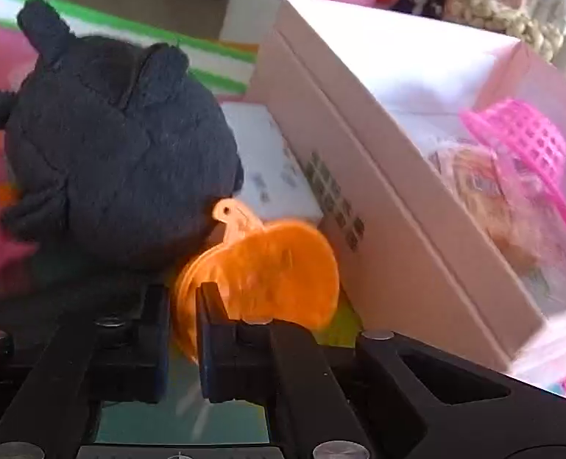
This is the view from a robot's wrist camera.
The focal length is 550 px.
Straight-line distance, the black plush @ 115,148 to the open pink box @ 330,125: ten centimetres.
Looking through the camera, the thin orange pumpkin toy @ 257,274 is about fifteen centimetres away.
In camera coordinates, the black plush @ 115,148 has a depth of fifteen centimetres.
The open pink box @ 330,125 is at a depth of twenty-two centimetres.
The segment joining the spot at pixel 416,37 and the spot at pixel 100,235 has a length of twenty-two centimetres.
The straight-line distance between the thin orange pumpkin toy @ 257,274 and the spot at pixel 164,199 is four centimetres.
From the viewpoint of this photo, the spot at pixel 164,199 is sixteen centimetres away.
